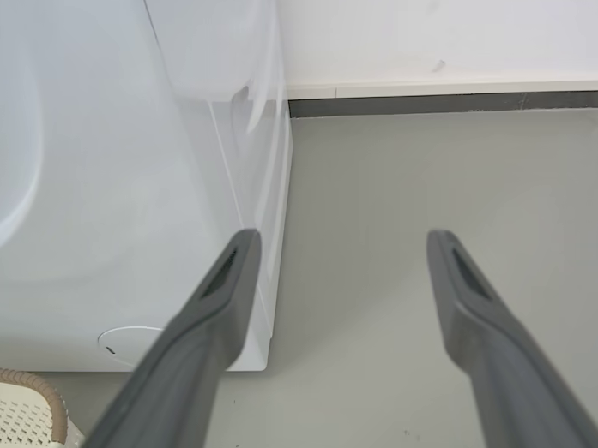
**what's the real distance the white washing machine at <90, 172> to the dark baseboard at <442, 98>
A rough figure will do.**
75 cm

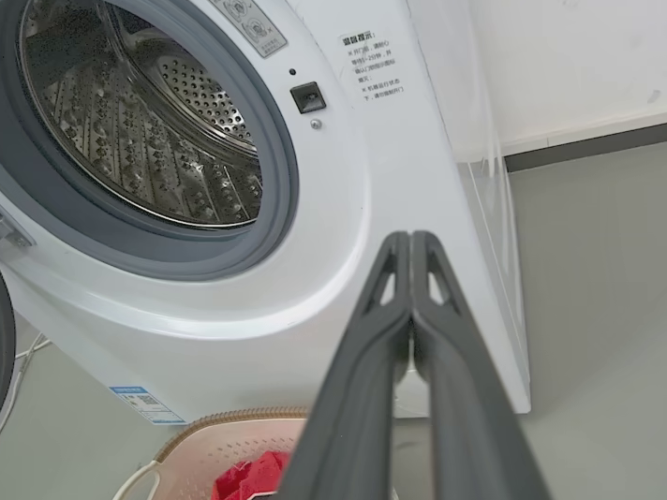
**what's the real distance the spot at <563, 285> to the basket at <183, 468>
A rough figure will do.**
59 cm

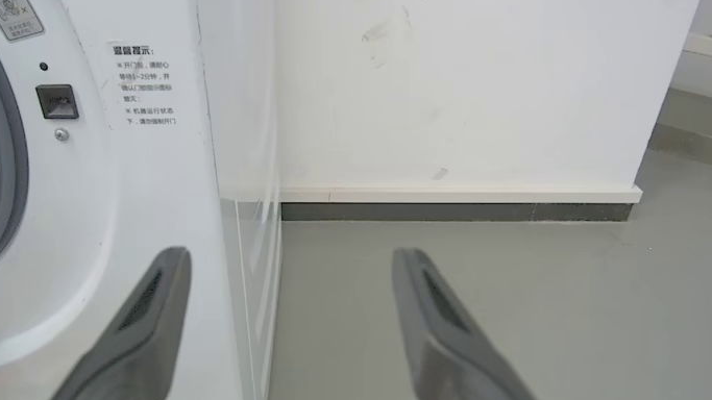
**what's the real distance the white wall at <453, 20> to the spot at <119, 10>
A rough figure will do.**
69 cm

